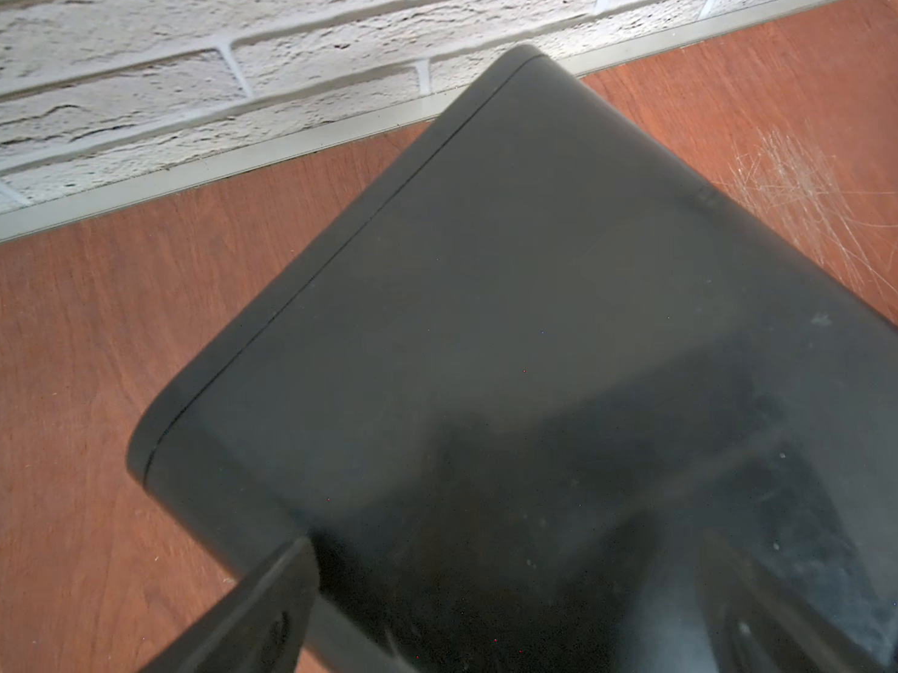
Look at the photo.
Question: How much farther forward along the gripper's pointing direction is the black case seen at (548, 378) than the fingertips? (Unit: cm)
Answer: Around 3.6 cm forward.

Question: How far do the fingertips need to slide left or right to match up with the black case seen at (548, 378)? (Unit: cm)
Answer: 1.1 cm to the right or so.

